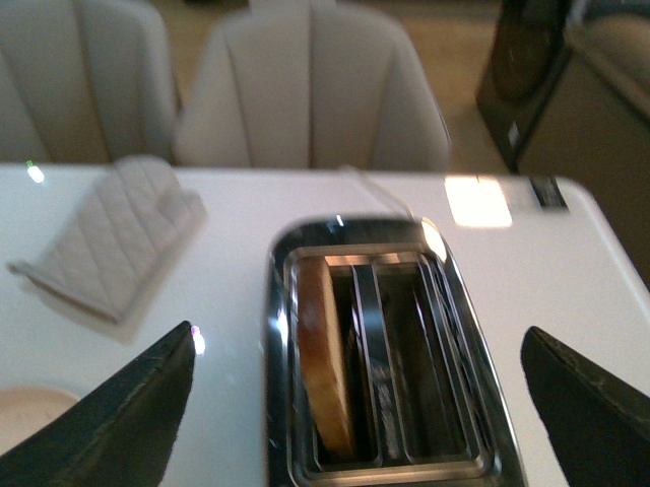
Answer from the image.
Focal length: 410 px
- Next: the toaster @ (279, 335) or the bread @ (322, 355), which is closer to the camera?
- The bread.
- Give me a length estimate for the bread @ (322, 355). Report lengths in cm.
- 14.0 cm.
